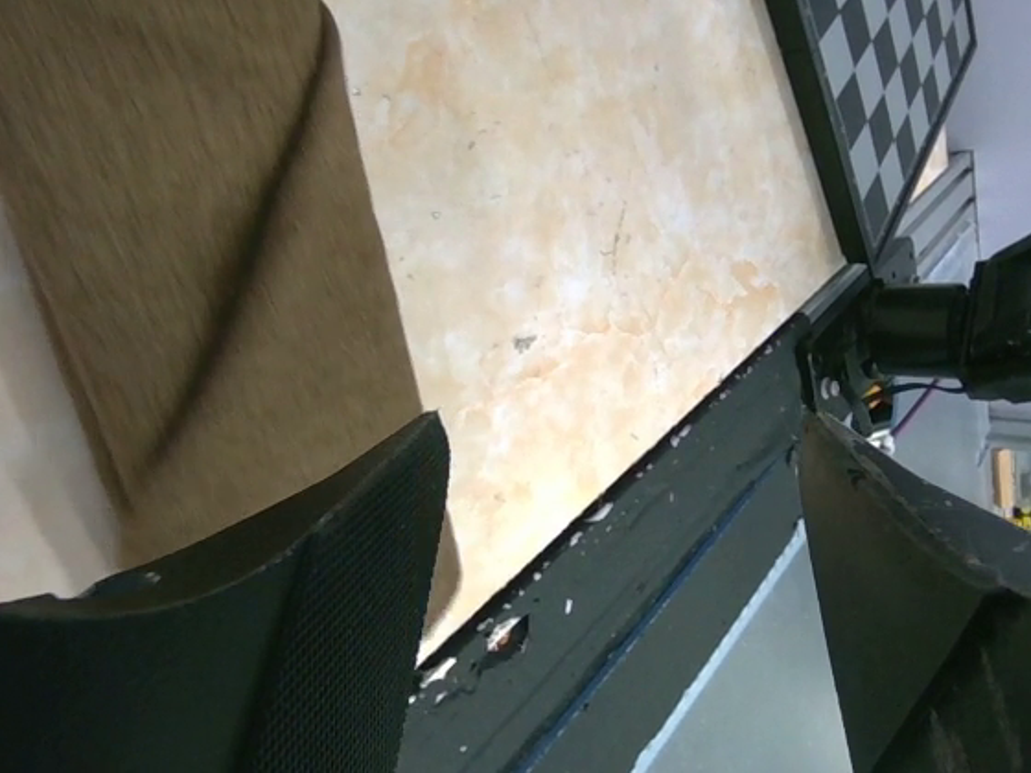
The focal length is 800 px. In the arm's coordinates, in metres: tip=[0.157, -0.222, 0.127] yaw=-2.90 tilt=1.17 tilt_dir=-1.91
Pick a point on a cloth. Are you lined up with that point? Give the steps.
Cloth: pixel (126, 23)
Where the gripper would land if it went straight down: (343, 407)
Gap right in the image: about -0.053 m
Gap up in the image: about 0.083 m
Image right, in the arm's axes = (cos(yaw), sin(yaw)) = (cos(-2.90), sin(-2.90)) = (-0.971, -0.239)
Image up, in the arm's axes = (-sin(yaw), cos(yaw)) = (0.239, -0.971)
Move = gap right * image right + gap up * image up = -0.053 * (-0.971, -0.239) + 0.083 * (0.239, -0.971) = (0.071, -0.068) m
Target = tip + move = (0.157, -0.222) + (0.071, -0.068) = (0.228, -0.290) m
Length of the move = sqrt(0.071^2 + (-0.068)^2) = 0.098 m
Lined up (within 0.02 m)? 0.098 >= 0.02, so no
